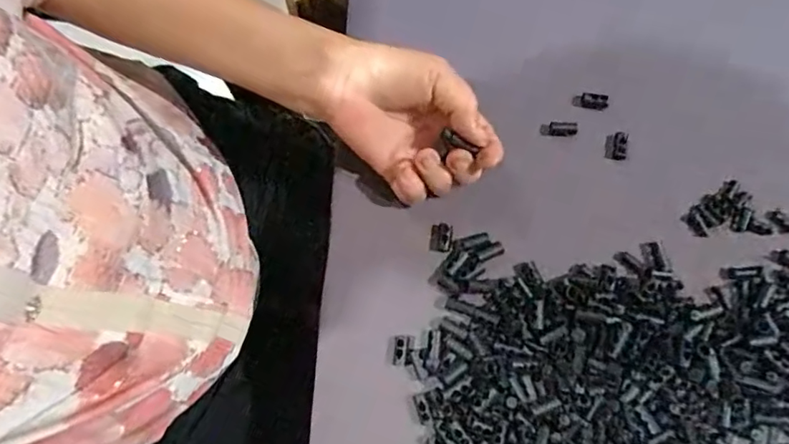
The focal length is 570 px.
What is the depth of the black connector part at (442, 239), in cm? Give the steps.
Edge pixels: (441, 222), (441, 252)
Actual span ≈ 2.0 cm
Span in pixels = 252 - 222 = 30 px
Distance from the camera = focal length · actual span / span in pixels = 570 · 2.0 / 30 = 38.0 cm
